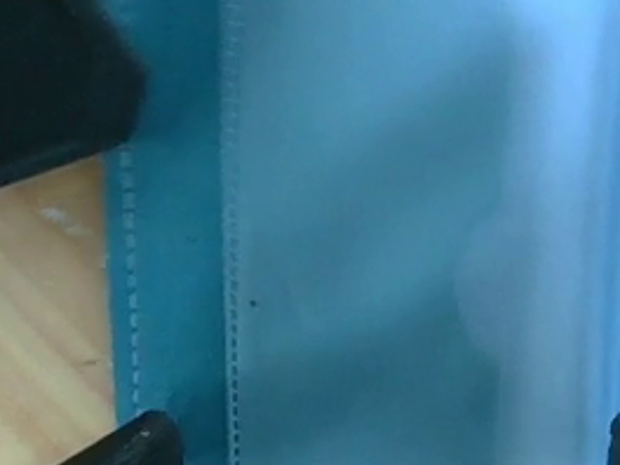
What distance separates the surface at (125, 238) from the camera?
approx. 15.3cm
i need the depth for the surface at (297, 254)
approx. 15.2cm
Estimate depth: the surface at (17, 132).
approx. 12.9cm
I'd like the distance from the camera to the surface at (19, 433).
approx. 15.8cm
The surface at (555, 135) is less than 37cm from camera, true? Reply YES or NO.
YES
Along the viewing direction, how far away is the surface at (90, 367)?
approx. 15.7cm
